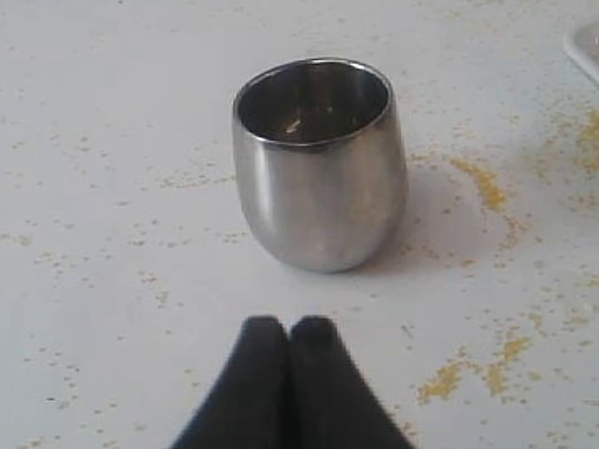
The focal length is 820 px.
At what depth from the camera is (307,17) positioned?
0.55 meters

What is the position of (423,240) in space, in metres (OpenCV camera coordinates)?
(0.055, 0.007, 0.367)

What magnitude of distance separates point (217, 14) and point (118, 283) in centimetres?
26.5

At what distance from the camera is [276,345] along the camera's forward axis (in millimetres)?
106

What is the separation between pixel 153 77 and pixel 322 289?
8.79 inches

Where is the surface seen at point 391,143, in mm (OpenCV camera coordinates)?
(37, -32, 326)

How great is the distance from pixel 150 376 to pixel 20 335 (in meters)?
0.07

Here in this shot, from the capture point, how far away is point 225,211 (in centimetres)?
39.9

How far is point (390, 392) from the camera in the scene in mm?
306

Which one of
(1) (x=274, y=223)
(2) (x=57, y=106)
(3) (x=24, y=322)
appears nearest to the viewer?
(1) (x=274, y=223)

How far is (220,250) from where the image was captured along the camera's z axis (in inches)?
14.87

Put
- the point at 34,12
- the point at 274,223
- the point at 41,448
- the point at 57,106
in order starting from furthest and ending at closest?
the point at 34,12 → the point at 57,106 → the point at 274,223 → the point at 41,448

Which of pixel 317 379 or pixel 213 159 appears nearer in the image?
pixel 317 379

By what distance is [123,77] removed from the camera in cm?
51.5

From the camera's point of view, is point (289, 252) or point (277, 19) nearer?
point (289, 252)

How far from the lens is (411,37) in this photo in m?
0.51

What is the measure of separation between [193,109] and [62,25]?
0.17 meters

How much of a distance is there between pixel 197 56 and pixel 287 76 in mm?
186

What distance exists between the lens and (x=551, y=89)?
45.0cm

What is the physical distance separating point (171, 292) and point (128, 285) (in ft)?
0.07

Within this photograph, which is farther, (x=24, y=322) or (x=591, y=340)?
(x=24, y=322)

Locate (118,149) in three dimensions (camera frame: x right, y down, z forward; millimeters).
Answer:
(-100, -41, 453)

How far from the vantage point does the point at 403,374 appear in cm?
31.2
